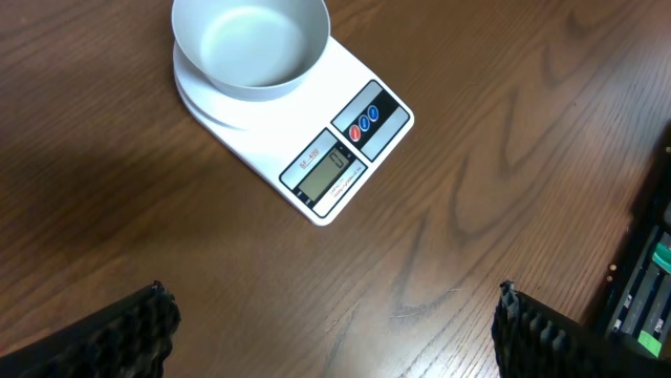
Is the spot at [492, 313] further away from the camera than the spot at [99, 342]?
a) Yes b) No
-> a
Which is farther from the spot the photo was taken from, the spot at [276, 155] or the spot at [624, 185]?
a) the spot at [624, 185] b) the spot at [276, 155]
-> a
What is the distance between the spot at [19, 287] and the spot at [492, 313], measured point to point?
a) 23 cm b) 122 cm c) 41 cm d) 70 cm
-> c
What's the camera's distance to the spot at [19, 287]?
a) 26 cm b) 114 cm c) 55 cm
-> a
